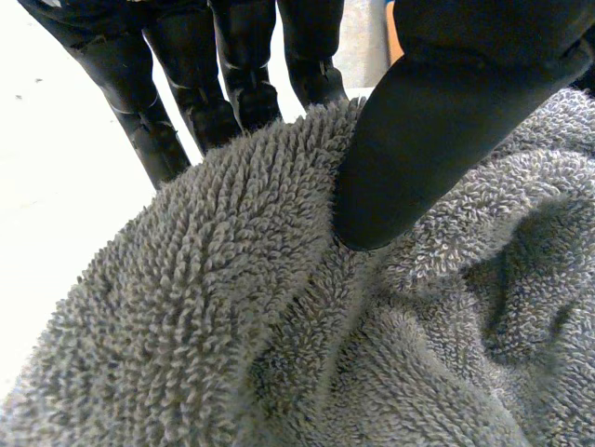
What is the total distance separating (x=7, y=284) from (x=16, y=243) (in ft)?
0.397

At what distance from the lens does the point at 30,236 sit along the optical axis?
0.455 meters

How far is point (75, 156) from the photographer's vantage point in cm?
61.7

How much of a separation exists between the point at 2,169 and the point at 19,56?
171 millimetres

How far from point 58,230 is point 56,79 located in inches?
11.26

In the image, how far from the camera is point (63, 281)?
0.328 metres

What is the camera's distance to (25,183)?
0.570 m

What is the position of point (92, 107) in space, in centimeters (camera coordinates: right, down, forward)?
(-35.4, -20.5, 62.3)

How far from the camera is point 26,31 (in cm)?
54.0

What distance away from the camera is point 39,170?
22.86 inches

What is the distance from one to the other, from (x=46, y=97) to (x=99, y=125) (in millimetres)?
86

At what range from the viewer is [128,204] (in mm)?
470

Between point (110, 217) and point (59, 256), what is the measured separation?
83mm

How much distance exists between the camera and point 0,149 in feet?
1.773

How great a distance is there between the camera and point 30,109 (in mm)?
558

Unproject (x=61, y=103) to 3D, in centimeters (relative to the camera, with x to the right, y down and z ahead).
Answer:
(-38.5, -20.0, 58.8)

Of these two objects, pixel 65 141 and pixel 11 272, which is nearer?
pixel 11 272

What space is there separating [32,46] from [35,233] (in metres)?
0.303

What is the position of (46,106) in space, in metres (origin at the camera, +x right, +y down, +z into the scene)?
(-0.399, -0.190, 0.574)
